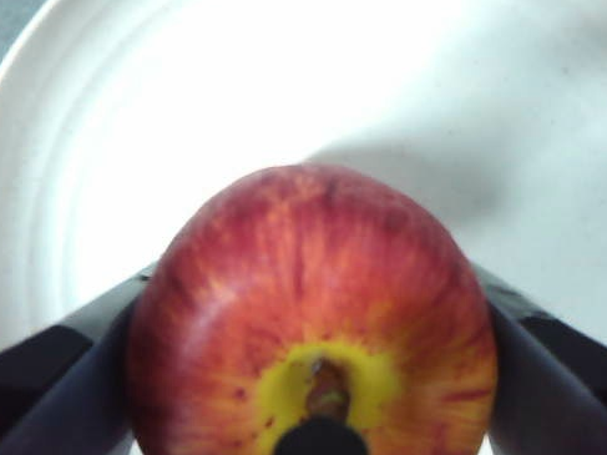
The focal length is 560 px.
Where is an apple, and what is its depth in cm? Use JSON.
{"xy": [310, 297], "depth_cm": 8.5}
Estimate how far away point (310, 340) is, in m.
0.085
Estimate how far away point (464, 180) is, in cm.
14.4
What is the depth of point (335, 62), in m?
0.148
